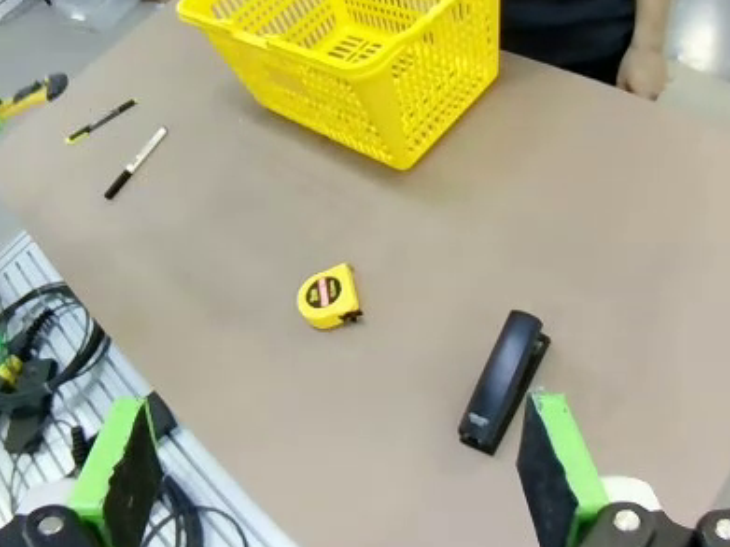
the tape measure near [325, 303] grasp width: 0.058 m.
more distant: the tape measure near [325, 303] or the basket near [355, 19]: The basket.
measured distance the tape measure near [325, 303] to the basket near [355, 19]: 0.477 m.
